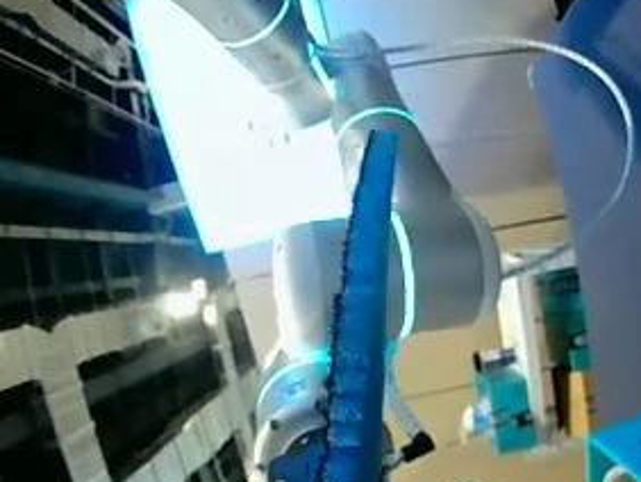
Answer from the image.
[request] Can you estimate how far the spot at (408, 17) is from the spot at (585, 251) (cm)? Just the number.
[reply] 162.7
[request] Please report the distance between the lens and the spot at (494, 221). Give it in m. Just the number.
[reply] 2.121
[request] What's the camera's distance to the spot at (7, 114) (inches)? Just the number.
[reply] 168.1
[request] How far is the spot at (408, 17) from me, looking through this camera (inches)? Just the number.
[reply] 80.2
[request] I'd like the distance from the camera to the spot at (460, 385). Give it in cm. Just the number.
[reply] 228.4
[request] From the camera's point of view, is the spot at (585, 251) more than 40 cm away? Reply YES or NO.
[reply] YES
